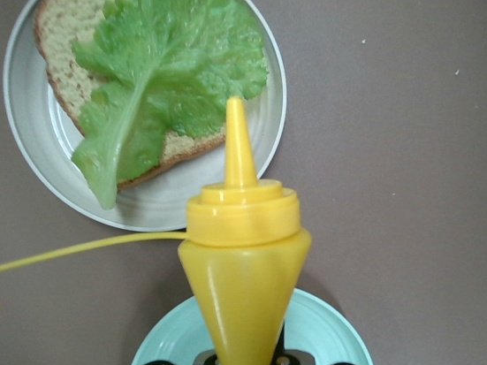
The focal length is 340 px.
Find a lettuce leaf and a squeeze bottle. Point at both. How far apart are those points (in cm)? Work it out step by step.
Lettuce leaf: pixel (173, 57), depth ≈ 22.6 cm
Squeeze bottle: pixel (244, 250), depth ≈ 10.3 cm
Difference across the image ≈ 13.0 cm
Depth difference = 22.6 − 10.3 = 12.3 cm
Distance = √(difference across the image² + depth difference²) = √(13.0² + 12.3²) = 17.9 cm
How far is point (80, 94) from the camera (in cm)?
24.3
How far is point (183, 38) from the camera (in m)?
0.228
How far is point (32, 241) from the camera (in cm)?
27.3
